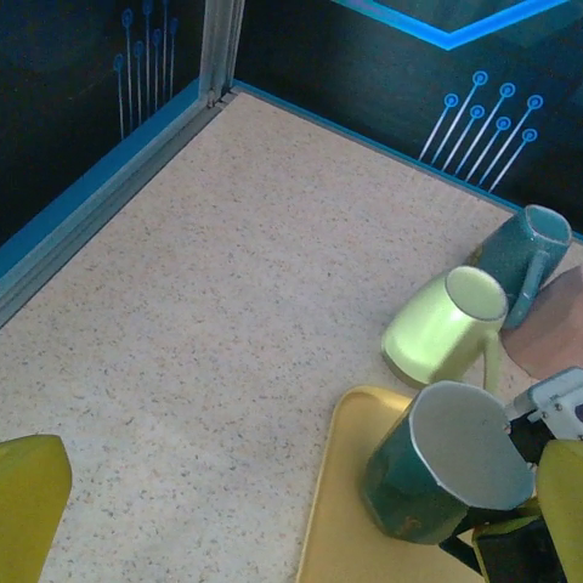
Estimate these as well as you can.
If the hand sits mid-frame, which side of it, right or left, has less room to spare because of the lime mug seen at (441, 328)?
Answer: right
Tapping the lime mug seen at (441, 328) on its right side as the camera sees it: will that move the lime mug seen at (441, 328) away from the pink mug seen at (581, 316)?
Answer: yes
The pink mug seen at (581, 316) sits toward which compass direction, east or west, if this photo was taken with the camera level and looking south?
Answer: west
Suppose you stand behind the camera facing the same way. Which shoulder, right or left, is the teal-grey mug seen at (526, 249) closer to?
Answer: right
